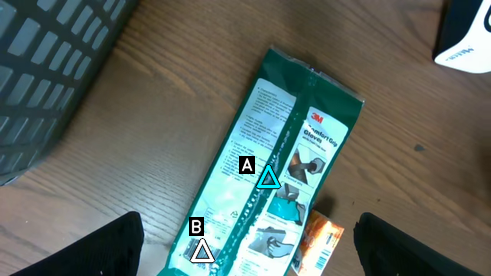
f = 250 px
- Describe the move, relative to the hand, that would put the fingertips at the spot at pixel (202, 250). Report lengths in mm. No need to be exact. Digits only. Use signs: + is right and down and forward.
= -50, +164, +125
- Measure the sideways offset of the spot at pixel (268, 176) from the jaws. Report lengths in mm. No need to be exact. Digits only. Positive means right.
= +25
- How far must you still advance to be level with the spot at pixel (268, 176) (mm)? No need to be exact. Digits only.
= 162
